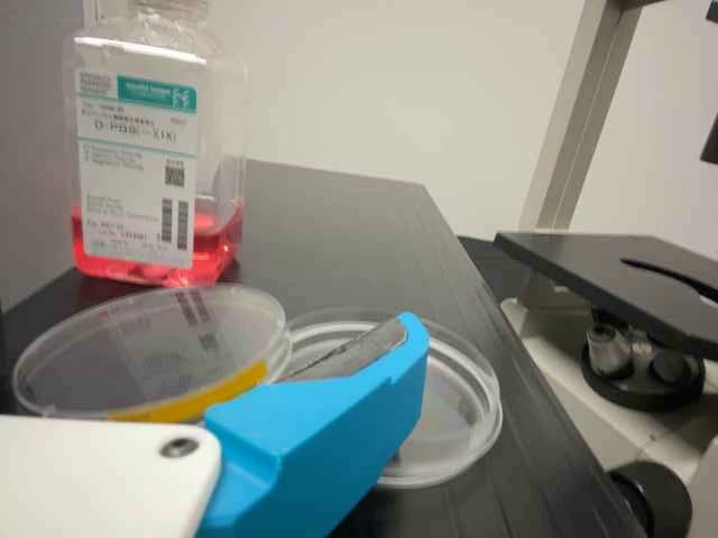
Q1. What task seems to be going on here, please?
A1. Handling petri dishes in a lab

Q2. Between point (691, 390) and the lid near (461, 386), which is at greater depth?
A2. point (691, 390)

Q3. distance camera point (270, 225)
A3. about 392 mm

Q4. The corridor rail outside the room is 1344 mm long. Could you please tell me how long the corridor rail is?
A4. 1344 mm

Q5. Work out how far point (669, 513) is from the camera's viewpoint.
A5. about 272 mm

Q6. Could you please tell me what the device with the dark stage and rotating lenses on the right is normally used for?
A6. Viewing tiny samples up close

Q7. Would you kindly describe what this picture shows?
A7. A blue gripper is in front of clear round dishes on a black surface, with a labelled bottle of pink-red liquid behind them and laboratory equipment to the right.

